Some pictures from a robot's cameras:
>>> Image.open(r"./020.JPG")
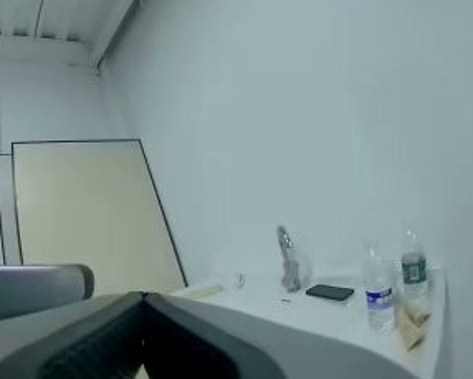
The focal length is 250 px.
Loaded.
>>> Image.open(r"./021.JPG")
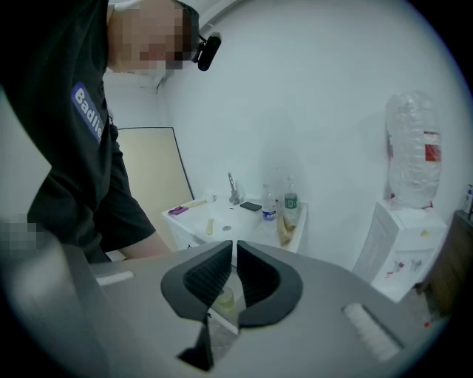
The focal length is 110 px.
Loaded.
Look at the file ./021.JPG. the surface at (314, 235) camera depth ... 2.0 feet.
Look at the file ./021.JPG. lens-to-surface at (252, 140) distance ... 2.4 feet.
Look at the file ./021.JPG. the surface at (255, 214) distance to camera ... 2.3 feet.
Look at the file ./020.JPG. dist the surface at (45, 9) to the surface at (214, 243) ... 7.1 feet.
